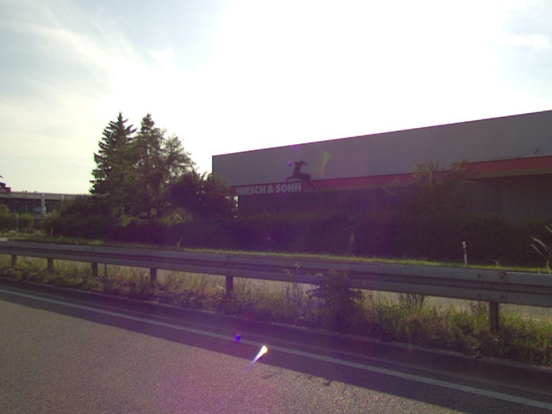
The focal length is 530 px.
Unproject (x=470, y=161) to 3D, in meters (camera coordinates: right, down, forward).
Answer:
(14.11, -3.20, 38.27)

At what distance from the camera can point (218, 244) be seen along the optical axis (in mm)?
41838

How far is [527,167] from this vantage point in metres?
31.9

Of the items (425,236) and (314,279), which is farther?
(425,236)

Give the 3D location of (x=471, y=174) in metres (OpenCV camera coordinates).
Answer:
(11.62, -1.87, 31.44)

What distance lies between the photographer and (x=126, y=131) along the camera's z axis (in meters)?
69.5

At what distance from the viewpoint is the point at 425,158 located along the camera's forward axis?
4056 centimetres

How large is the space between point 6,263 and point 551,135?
3331cm

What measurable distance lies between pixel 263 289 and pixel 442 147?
31719 millimetres

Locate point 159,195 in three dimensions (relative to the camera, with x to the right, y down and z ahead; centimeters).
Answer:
(-1135, -105, 5099)

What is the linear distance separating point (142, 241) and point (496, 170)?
103 ft

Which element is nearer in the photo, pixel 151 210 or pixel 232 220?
pixel 232 220

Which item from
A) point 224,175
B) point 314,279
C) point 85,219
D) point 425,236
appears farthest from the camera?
point 85,219

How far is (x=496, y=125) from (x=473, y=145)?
2.02 m

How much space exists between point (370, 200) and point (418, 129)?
6.91m

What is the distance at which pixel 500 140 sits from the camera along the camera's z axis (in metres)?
36.9

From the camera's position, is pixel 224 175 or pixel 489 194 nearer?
pixel 489 194

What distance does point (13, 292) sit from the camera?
35.5ft

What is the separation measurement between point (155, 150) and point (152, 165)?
8.93ft

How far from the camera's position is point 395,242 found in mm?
31038

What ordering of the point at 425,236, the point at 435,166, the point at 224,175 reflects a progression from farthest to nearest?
1. the point at 224,175
2. the point at 435,166
3. the point at 425,236

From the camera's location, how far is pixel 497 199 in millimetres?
37163

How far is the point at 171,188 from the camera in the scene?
42.9 m
